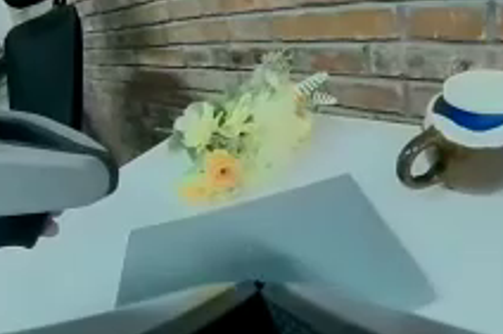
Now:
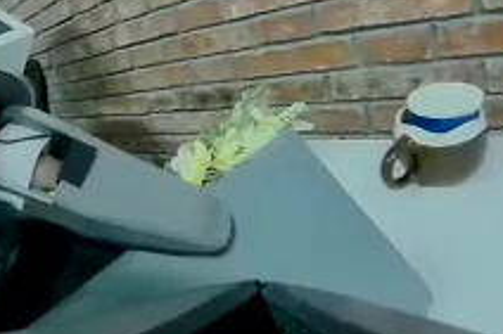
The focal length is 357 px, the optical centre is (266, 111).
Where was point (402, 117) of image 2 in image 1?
[434, 105]
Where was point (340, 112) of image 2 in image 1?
[376, 89]
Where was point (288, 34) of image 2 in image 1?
out of view
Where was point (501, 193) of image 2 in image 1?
out of view
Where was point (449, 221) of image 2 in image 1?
[467, 236]
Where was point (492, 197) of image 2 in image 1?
out of view
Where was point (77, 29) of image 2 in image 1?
out of view
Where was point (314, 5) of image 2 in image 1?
out of view
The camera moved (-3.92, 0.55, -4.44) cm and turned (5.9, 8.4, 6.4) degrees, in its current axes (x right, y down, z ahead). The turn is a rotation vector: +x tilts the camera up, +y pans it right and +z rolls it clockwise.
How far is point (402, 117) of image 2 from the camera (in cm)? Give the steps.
Same point in image 1: (434, 105)
Lens distortion: too large to triangulate
Estimated depth ≈ 36.8 cm
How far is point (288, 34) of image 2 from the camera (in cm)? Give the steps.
Same point in image 1: out of view, so can't triangulate
Estimated depth ≈ 60.8 cm
